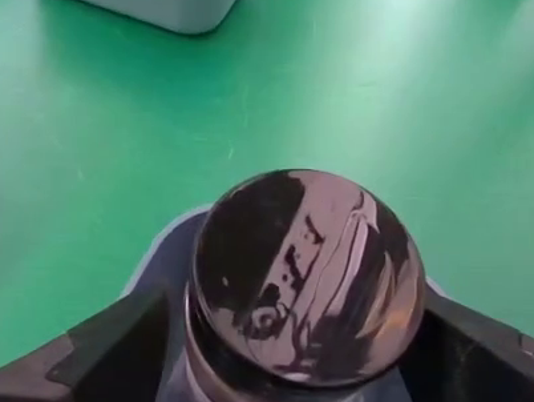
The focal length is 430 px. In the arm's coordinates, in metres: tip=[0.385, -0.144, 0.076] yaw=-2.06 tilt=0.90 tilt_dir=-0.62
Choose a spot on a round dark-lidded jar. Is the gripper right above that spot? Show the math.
Round dark-lidded jar: at (306, 290)
Spot straight below the gripper: (280, 296)
Error right in the picture: about -0.003 m
Error up in the picture: about -0.012 m
Picture right, in the arm's axes = (cos(yaw), sin(yaw)) = (cos(-2.06), sin(-2.06)) = (-0.470, -0.883)
Picture up, in the arm's axes = (-sin(yaw), cos(yaw)) = (0.883, -0.470)
Move = error right * picture right + error up * picture up = -0.003 * (-0.470, -0.883) + (-0.012) * (0.883, -0.470) = (-0.009, 0.008) m
New position = tip + move = (0.385, -0.144) + (-0.009, 0.008) = (0.376, -0.136) m
Length of the move = sqrt((-0.009)^2 + 0.008^2) = 0.012 m
Lined up (within 0.02 m)? 0.012 < 0.02, so yes
